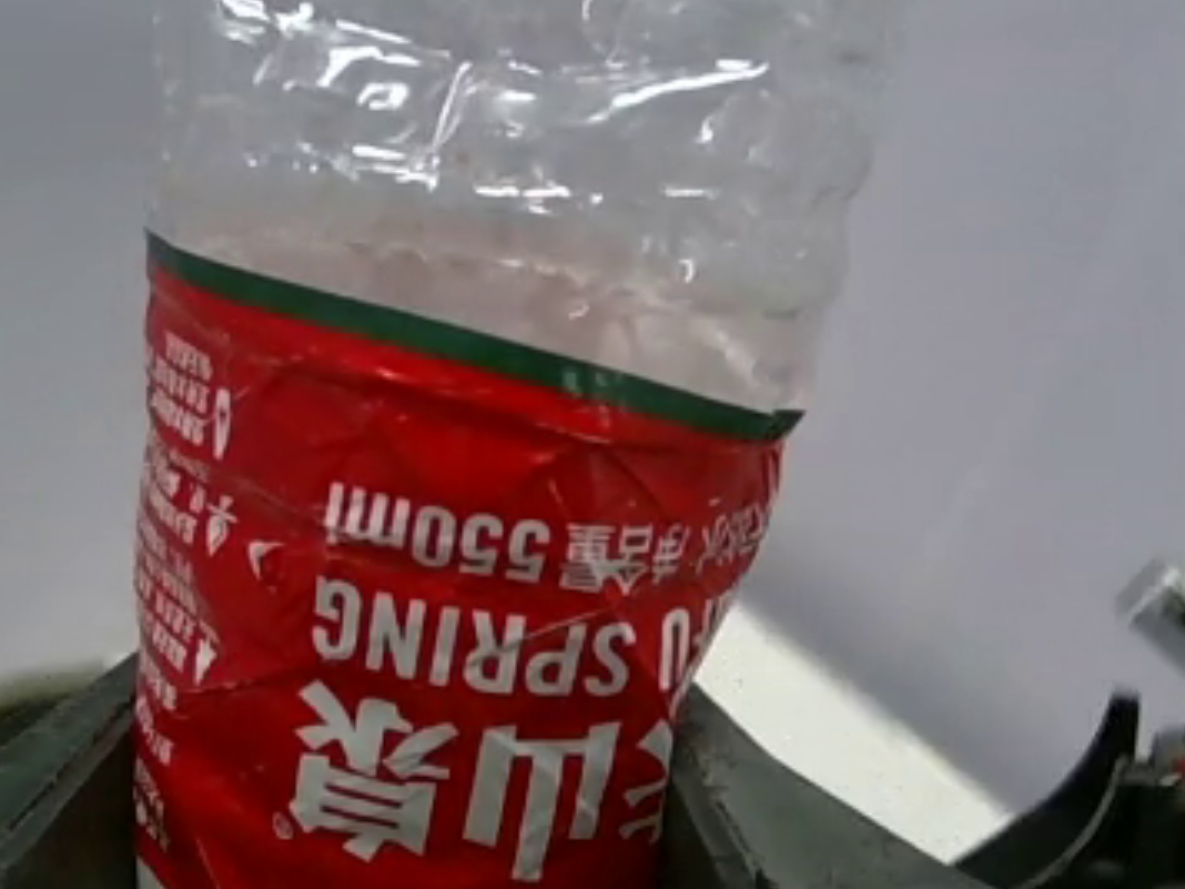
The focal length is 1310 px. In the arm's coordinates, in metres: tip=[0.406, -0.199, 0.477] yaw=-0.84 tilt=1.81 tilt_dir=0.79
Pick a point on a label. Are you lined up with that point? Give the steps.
Label: at (477, 620)
Where the gripper would land if lowered straight down: (403, 678)
Error right in the picture ≈ -0.001 m
Error up in the picture ≈ -0.033 m, ignoring height (the point only appears above the landing spot because of the viewpoint)
Picture right, in the arm's axes = (cos(yaw), sin(yaw)) = (cos(-0.84), sin(-0.84)) = (0.667, -0.745)
Picture up, in the arm's axes = (-sin(yaw), cos(yaw)) = (0.745, 0.667)
Move = error right · picture right + error up · picture up = -0.001 · (0.667, -0.745) + (-0.033) · (0.745, 0.667) = (-0.025, -0.021) m
Target = tip + move = (0.406, -0.199) + (-0.025, -0.021) = (0.381, -0.220) m
Length of the move = √((-0.025)² + (-0.021)²) = 0.033 m
Lined up (within 0.02 m)? 0.033 ≥ 0.02, so no
